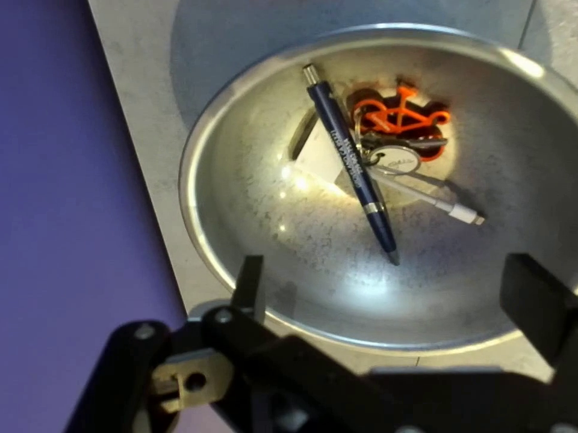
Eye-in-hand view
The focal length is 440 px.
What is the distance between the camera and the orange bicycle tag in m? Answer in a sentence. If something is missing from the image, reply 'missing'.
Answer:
The orange bicycle tag lies at roughly 0.232 m from the camera.
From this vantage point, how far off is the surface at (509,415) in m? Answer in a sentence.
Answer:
The camera sees the surface at (509,415) at a depth of 0.082 m.
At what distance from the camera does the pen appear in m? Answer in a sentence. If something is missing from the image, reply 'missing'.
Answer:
The pen lies at roughly 0.235 m from the camera.
